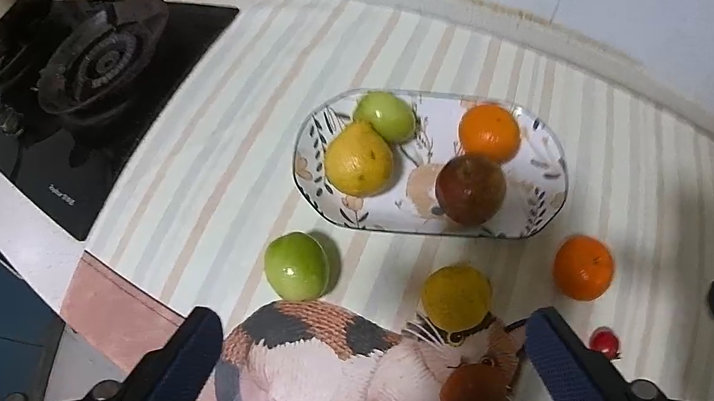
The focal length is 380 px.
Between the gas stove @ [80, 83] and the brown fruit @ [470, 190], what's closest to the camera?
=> brown fruit
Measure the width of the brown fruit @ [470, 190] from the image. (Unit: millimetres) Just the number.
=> 62
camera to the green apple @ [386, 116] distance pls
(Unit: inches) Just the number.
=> 13.6
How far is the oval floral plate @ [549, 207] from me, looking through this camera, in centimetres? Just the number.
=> 33.9
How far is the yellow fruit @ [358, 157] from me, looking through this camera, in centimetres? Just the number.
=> 31.5
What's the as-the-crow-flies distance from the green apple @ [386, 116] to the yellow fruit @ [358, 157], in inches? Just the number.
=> 2.3
